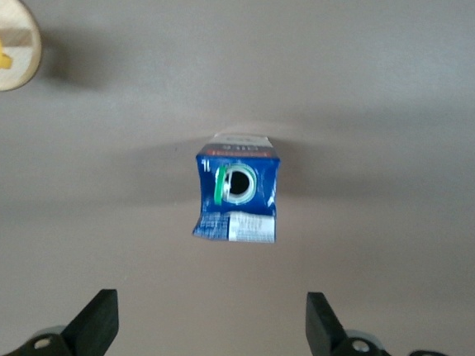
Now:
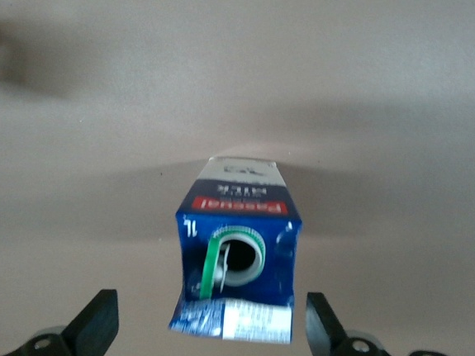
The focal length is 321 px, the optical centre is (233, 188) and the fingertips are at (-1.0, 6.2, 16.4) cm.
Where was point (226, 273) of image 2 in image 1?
[230, 192]
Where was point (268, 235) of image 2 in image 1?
[258, 169]
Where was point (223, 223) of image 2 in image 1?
[227, 162]
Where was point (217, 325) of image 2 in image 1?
[225, 232]
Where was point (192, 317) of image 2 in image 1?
[208, 225]
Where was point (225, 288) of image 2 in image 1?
[229, 204]
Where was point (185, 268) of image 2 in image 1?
[202, 194]
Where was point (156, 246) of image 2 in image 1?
[172, 209]
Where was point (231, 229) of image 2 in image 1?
[233, 165]
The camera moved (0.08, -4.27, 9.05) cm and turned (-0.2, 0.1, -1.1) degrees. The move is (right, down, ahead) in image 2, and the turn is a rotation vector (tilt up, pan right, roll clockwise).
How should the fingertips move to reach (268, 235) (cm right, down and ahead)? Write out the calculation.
Same point in image 1: (258, 169)
Lens distortion: small
Without the rotation = (258, 169) rotated by (0.2, -0.1, 1.1) degrees = (258, 168)
Shift in y = 168 - 235 = -67 px
Pixels from centre = 168 - 188 = -20 px
Depth = (focal length × move down - pixels from centre × move ahead) / shift = (321 × (-4.27) - (-20) × 9.05) / (-67) = (-1370.67 - (-181)) / (-67) = -1189.67 / (-67) = 17.8 cm
Right of the camera = (x - centre x) × depth / focal length = (268 - 233) × 17.8 / 321 = 1.9 cm
Down from the camera = (y - centre y) × depth / focal length = (235 - 188) × 17.8 / 321 = 2.6 cm
Offset = (right, down, depth) - fingertips = (1.9, 2.6, 17.8) - (-1.0, 6.2, 16.4) = (2.9, -3.6, 1.4) cm
Would the fingertips close on that exact spot? no
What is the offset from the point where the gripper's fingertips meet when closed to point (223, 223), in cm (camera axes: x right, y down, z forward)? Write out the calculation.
Same point in image 1: (227, 162)
Lens distortion: small
Without the rotation = (227, 162) rotated by (0.2, -0.1, 1.1) degrees = (227, 161)
Shift in y = 161 - 223 = -62 px
Pixels from centre = 161 - 188 = -27 px
Depth = (focal length × move down - pixels from centre × move ahead) / shift = (321 × (-4.27) - (-27) × 9.05) / (-62) = (-1370.67 - (-244.35)) / (-62) = -1126.32 / (-62) = 18.2 cm
Right of the camera = (x - centre x) × depth / focal length = (223 - 233) × 18.2 / 321 = -0.6 cm
Down from the camera = (y - centre y) × depth / focal length = (223 - 188) × 18.2 / 321 = 2.0 cm
Offset = (right, down, depth) - fingertips = (-0.6, 2.0, 18.2) - (-1.0, 6.2, 16.4) = (0.4, -4.2, 1.8) cm
Would the fingertips close on that exact spot? no
